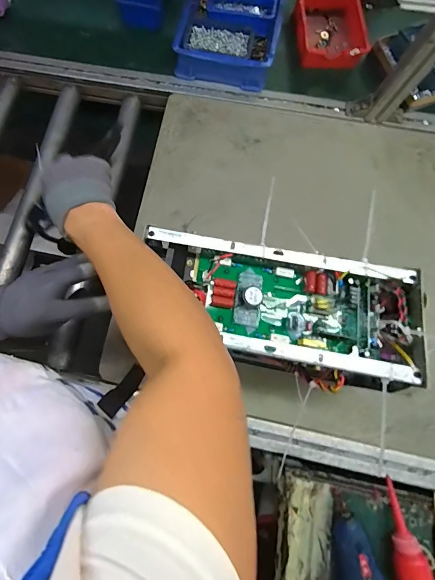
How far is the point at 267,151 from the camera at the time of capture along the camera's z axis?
713mm

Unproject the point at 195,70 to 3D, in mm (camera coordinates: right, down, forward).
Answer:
(-47, -485, 716)

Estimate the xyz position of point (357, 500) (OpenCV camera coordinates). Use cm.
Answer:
(19.5, 29.3, 63.3)

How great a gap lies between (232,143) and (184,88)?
193mm

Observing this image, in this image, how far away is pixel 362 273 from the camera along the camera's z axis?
0.457 metres

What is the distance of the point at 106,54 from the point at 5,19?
0.262 meters

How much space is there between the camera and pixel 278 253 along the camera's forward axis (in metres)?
0.454

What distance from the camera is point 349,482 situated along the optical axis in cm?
64.4

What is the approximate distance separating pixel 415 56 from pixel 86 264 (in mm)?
629

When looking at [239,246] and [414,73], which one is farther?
[414,73]

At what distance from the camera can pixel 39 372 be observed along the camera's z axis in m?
0.266

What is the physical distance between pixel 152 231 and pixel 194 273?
0.083 meters

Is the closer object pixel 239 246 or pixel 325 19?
pixel 239 246

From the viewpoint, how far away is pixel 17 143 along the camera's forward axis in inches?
35.12

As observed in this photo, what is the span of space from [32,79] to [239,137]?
1.688ft

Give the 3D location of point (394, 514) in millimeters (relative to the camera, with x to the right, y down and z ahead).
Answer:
(241, 302, 626)

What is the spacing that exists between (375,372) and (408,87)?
54.1 centimetres

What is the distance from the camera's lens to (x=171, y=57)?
0.814 metres

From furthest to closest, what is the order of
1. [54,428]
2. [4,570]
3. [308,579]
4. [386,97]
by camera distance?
[386,97] → [308,579] → [54,428] → [4,570]

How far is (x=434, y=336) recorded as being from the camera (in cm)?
71.8

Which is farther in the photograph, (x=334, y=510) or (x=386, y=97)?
(x=386, y=97)

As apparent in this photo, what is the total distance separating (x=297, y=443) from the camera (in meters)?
0.654

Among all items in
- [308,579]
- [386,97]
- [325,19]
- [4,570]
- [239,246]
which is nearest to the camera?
[4,570]
